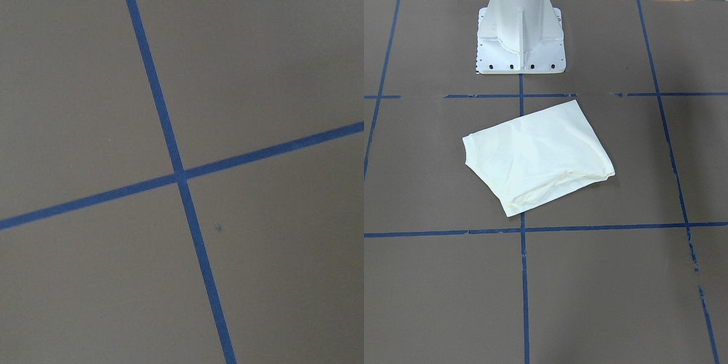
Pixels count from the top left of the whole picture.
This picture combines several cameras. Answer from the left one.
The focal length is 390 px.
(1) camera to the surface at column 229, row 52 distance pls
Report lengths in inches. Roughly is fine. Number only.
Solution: 16
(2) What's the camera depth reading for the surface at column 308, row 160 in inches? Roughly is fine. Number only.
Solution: 15
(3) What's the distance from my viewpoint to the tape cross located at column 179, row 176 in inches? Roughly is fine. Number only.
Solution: 16
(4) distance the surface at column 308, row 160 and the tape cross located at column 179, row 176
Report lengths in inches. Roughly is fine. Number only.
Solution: 5
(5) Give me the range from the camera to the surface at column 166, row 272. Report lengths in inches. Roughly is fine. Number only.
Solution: 15
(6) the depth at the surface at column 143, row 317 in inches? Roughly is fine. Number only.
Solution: 15
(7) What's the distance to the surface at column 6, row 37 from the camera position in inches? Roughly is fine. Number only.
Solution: 16
